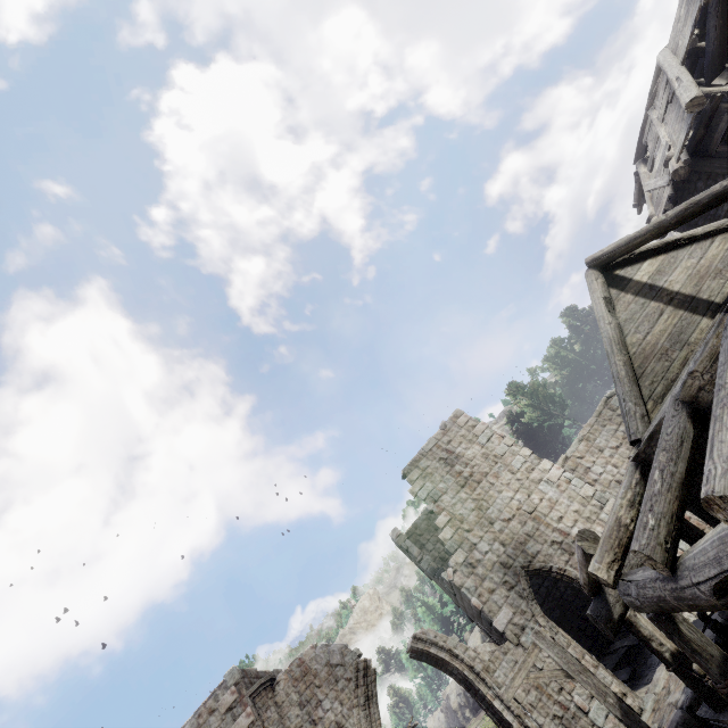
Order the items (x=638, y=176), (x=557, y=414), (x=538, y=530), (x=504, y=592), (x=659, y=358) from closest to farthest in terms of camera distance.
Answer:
(x=659, y=358), (x=504, y=592), (x=538, y=530), (x=638, y=176), (x=557, y=414)

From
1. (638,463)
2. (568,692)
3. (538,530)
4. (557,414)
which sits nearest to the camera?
(638,463)

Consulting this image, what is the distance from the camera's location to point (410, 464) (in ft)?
52.7

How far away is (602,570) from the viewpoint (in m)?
6.09

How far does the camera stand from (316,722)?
445 inches

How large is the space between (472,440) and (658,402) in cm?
879

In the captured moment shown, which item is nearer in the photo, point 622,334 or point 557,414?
point 622,334

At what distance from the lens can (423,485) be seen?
15312 mm

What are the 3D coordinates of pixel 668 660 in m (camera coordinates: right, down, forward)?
(5.86, 5.70, 7.01)

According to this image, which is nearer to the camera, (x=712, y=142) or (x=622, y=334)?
(x=622, y=334)

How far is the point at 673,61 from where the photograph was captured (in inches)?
570

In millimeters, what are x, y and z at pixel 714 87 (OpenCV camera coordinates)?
(12073, -9530, 12523)

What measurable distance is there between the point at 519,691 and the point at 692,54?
24.7 m

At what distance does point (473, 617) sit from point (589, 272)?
14223mm

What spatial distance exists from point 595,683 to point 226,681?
11.4 m

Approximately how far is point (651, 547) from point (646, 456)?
286cm

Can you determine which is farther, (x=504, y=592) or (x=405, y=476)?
(x=405, y=476)

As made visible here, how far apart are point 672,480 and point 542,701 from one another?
391 inches

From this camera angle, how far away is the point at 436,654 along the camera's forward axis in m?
11.5

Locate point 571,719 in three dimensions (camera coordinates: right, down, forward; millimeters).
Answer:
(5708, 9773, 10008)

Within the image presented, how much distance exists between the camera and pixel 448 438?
53.8 feet

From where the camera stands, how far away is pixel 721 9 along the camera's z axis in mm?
12625

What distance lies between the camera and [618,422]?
16.0m
